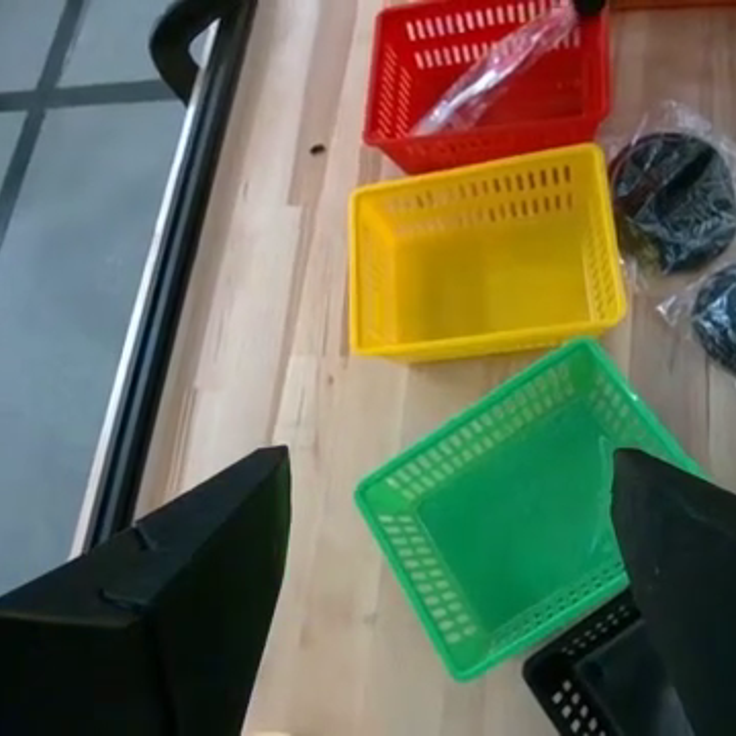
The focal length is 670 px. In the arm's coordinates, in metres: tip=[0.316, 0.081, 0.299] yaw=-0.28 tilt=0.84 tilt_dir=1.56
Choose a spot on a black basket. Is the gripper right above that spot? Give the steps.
Black basket: pixel (581, 687)
Going straight down, the gripper lands at: (557, 623)
Gap right in the picture ≈ 0.006 m
Gap up in the picture ≈ -0.027 m
Picture right, in the arm's axes = (cos(yaw), sin(yaw)) = (cos(-0.28), sin(-0.28)) = (0.961, -0.276)
Picture up, in the arm's axes = (-sin(yaw), cos(yaw)) = (0.276, 0.961)
Move = gap right × picture right + gap up × picture up = 0.006 × (0.961, -0.276) + (-0.027) × (0.276, 0.961) = (-0.002, -0.028) m
New position = tip + move = (0.316, 0.081) + (-0.002, -0.028) = (0.314, 0.053) m
Distance to move = √((-0.002)² + (-0.028)²) = 0.028 m
Lined up (within 0.02 m)? 0.028 ≥ 0.02, so no
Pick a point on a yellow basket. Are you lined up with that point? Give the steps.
Yellow basket: pixel (485, 277)
Going straight down, the gripper lands at: (557, 623)
Gap right in the picture ≈ -0.026 m
Gap up in the picture ≈ 0.215 m
Picture right, in the arm's axes = (cos(yaw), sin(yaw)) = (cos(-0.28), sin(-0.28)) = (0.961, -0.276)
Picture up, in the arm's axes = (-sin(yaw), cos(yaw)) = (0.276, 0.961)
Move = gap right × picture right + gap up × picture up = -0.026 × (0.961, -0.276) + 0.215 × (0.276, 0.961) = (0.034, 0.214) m
New position = tip + move = (0.316, 0.081) + (0.034, 0.214) = (0.350, 0.295) m
Distance to move = √(0.034² + 0.214²) = 0.217 m
Lined up (within 0.02 m)? 0.217 ≥ 0.02, so no
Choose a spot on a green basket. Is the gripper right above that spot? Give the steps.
Green basket: pixel (485, 503)
Going straight down, the gripper lands at: (557, 623)
Gap right in the picture ≈ -0.037 m
Gap up in the picture ≈ 0.072 m
Picture right, in the arm's axes = (cos(yaw), sin(yaw)) = (cos(-0.28), sin(-0.28)) = (0.961, -0.276)
Picture up, in the arm's axes = (-sin(yaw), cos(yaw)) = (0.276, 0.961)
Move = gap right × picture right + gap up × picture up = -0.037 × (0.961, -0.276) + 0.072 × (0.276, 0.961) = (-0.016, 0.079) m
New position = tip + move = (0.316, 0.081) + (-0.016, 0.079) = (0.300, 0.160) m
Distance to move = √((-0.016)² + 0.079²) = 0.081 m
Lined up (within 0.02 m)? 0.081 ≥ 0.02, so no
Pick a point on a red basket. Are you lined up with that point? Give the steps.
Red basket: pixel (436, 33)
Going straight down, the gripper lands at: (557, 623)
Gap right in the picture ≈ -0.040 m
Gap up in the picture ≈ 0.388 m
Picture right, in the arm's axes = (cos(yaw), sin(yaw)) = (cos(-0.28), sin(-0.28)) = (0.961, -0.276)
Picture up, in the arm's axes = (-sin(yaw), cos(yaw)) = (0.276, 0.961)
Move = gap right × picture right + gap up × picture up = -0.040 × (0.961, -0.276) + 0.388 × (0.276, 0.961) = (0.069, 0.384) m
New position = tip + move = (0.316, 0.081) + (0.069, 0.384) = (0.385, 0.465) m
Distance to move = √(0.069² + 0.384²) = 0.390 m
Lined up (within 0.02 m)? 0.390 ≥ 0.02, so no
